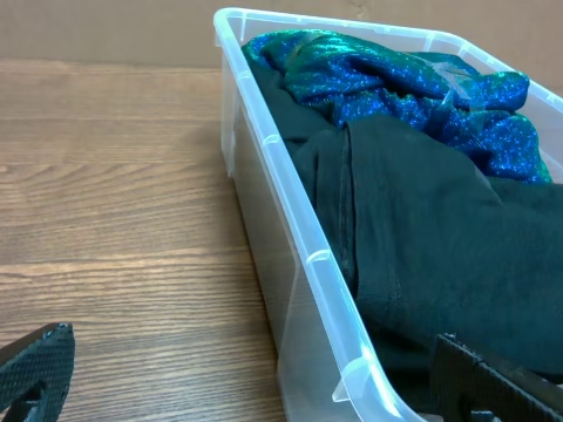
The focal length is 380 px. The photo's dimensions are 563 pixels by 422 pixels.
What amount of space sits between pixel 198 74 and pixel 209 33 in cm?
6.1

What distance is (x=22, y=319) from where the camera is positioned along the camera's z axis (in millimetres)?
232

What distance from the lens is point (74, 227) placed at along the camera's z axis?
0.30 meters

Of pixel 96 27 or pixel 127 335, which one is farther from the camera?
pixel 96 27

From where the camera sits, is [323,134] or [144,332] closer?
[323,134]

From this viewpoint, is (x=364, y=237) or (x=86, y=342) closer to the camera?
(x=364, y=237)

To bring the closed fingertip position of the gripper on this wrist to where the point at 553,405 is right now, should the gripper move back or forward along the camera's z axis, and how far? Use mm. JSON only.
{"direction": "back", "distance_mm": 32}

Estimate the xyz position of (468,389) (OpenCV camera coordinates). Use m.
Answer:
(0.040, 0.038, 0.084)

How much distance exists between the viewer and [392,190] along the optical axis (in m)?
0.18

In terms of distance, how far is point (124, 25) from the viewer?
1.670 ft

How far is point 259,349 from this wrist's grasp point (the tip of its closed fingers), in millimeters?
169

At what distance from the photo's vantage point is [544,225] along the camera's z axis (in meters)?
0.18

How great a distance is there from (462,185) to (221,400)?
0.18m

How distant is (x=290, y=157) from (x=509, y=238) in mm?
106

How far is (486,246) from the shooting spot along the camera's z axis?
16.5 cm

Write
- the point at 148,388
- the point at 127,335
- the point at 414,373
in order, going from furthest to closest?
the point at 127,335, the point at 148,388, the point at 414,373

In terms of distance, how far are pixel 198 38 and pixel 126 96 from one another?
0.16m

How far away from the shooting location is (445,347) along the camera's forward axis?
9.3 cm

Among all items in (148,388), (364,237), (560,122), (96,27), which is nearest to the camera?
(364,237)

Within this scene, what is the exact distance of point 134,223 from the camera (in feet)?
1.03

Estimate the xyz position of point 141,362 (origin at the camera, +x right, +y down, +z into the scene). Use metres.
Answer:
(-0.087, 0.094, 0.229)

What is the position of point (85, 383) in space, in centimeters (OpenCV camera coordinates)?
(-11.5, 10.1, 21.3)

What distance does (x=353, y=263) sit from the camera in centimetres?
15.5

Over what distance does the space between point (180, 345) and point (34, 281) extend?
11.4cm

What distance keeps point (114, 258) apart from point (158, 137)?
0.18 metres

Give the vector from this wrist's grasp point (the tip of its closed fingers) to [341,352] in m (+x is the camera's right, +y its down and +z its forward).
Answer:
(0.026, 0.009, 0.022)

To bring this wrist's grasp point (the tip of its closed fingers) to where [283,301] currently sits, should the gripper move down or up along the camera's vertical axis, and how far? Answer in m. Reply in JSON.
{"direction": "down", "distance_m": 0.021}
